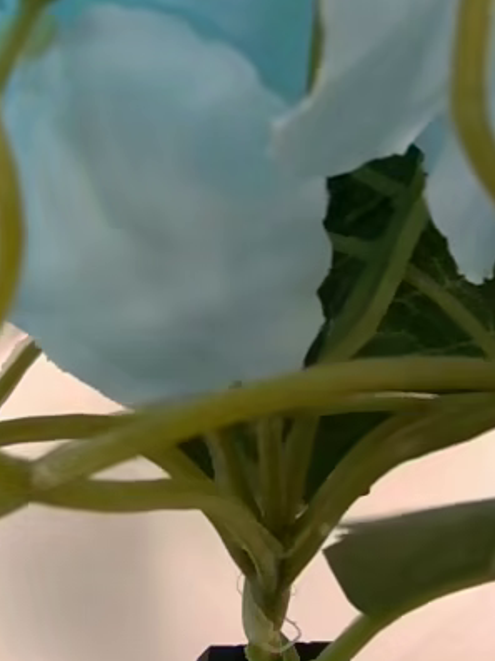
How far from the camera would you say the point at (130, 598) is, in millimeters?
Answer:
Roughly 432 millimeters from the viewpoint.
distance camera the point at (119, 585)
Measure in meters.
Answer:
Depth: 0.44 meters.
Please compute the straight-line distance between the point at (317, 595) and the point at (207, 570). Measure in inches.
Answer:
Looks like 3 inches.
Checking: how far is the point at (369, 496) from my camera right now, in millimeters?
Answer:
The camera is 365 millimeters from the point at (369, 496).
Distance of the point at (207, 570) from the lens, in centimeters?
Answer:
Approximately 41 centimeters.
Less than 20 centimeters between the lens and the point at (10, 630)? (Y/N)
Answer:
N
